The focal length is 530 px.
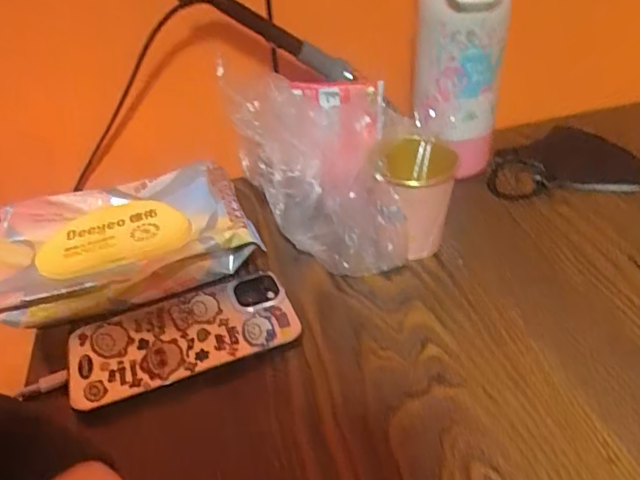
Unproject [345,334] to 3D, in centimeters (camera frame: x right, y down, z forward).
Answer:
(1.8, 6.5, 36.7)

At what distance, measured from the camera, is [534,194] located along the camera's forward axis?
464 millimetres

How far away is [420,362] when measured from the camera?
0.337m

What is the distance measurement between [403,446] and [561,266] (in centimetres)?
18.4

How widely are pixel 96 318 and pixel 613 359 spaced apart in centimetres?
34.0

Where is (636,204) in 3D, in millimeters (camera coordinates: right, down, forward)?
(257, -29, 432)

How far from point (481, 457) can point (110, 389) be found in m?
0.221

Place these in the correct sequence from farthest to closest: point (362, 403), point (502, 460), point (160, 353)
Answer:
point (160, 353) → point (362, 403) → point (502, 460)

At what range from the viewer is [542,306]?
0.361 m

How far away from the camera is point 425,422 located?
30.5 cm

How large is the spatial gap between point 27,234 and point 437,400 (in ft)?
1.091

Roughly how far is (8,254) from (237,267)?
0.558 ft

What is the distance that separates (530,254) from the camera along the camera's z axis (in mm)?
401

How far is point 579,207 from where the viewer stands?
1.437ft

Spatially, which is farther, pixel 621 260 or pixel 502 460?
pixel 621 260

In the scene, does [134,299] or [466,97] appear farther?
[466,97]

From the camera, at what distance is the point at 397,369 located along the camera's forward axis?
336mm

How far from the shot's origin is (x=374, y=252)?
0.389 meters

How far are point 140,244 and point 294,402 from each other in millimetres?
175

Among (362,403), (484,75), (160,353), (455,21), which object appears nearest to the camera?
(362,403)

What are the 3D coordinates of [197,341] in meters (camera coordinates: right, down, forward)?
(-0.081, 0.068, 0.355)

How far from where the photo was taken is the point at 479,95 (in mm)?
429

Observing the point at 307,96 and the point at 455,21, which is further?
the point at 307,96
